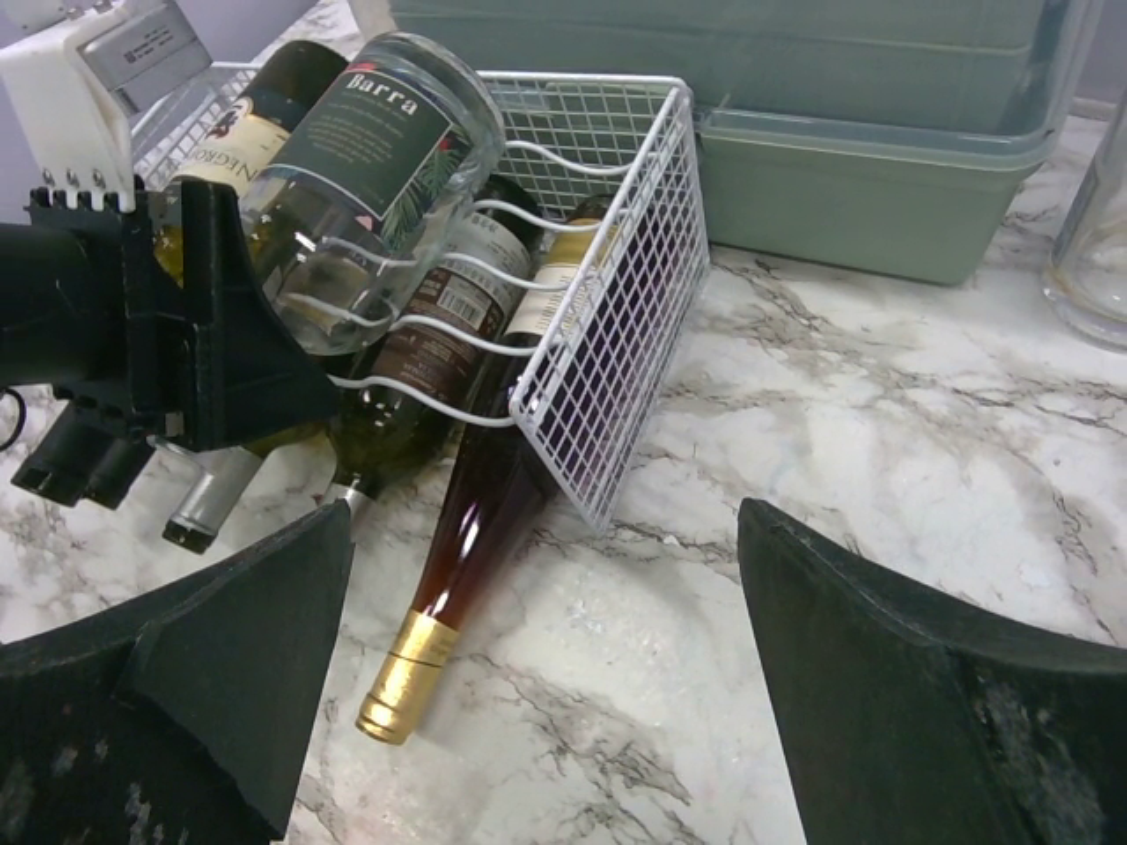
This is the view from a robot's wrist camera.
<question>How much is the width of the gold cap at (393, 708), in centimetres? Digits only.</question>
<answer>2.8</answer>
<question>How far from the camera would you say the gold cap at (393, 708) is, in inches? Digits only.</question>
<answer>13.3</answer>
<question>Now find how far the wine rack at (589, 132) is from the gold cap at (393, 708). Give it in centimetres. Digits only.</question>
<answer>32.8</answer>
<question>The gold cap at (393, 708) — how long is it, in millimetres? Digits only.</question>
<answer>61</answer>
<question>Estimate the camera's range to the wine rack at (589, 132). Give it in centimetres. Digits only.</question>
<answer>39.5</answer>
